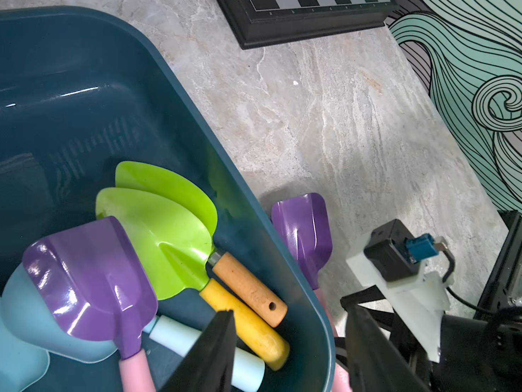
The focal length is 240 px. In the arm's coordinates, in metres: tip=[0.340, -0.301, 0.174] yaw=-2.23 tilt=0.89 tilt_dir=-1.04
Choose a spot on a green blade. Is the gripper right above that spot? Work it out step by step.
Green blade: at (170, 238)
Where the gripper would land: (225, 291)
Offset right in the picture ≈ -0.052 m
Offset up in the picture ≈ 0.043 m
Picture right, in the arm's axes = (cos(yaw), sin(yaw)) = (cos(-2.23), sin(-2.23)) = (-0.612, -0.790)
Picture up, in the arm's axes = (-sin(yaw), cos(yaw)) = (0.790, -0.612)
Move = offset right × picture right + offset up × picture up = -0.052 × (-0.612, -0.790) + 0.043 × (0.790, -0.612) = (0.066, 0.015) m
New position = tip + move = (0.340, -0.301) + (0.066, 0.015) = (0.406, -0.286) m
Distance to move = √(0.066² + 0.015²) = 0.068 m
Lined up (within 0.02 m)? 0.068 ≥ 0.02, so no
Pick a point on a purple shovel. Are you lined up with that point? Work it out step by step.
Purple shovel: at (83, 267)
Where the gripper would land: (225, 291)
Offset right in the picture ≈ -0.106 m
Offset up in the picture ≈ 0.019 m
Picture right, in the arm's axes = (cos(yaw), sin(yaw)) = (cos(-2.23), sin(-2.23)) = (-0.612, -0.790)
Picture up, in the arm's axes = (-sin(yaw), cos(yaw)) = (0.790, -0.612)
Move = offset right × picture right + offset up × picture up = -0.106 × (-0.612, -0.790) + 0.019 × (0.790, -0.612) = (0.080, 0.072) m
New position = tip + move = (0.340, -0.301) + (0.080, 0.072) = (0.420, -0.229) m
Distance to move = √(0.080² + 0.072²) = 0.108 m
Lined up (within 0.02 m)? 0.108 ≥ 0.02, so no
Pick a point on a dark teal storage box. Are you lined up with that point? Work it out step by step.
Dark teal storage box: at (71, 98)
Where the gripper would land: (225, 291)
Offset right in the picture ≈ -0.152 m
Offset up in the picture ≈ 0.158 m
Picture right, in the arm's axes = (cos(yaw), sin(yaw)) = (cos(-2.23), sin(-2.23)) = (-0.612, -0.790)
Picture up, in the arm's axes = (-sin(yaw), cos(yaw)) = (0.790, -0.612)
Move = offset right × picture right + offset up × picture up = -0.152 × (-0.612, -0.790) + 0.158 × (0.790, -0.612) = (0.218, 0.023) m
New position = tip + move = (0.340, -0.301) + (0.218, 0.023) = (0.558, -0.278) m
Distance to move = √(0.218² + 0.023²) = 0.219 m
Lined up (within 0.02 m)? 0.219 ≥ 0.02, so no
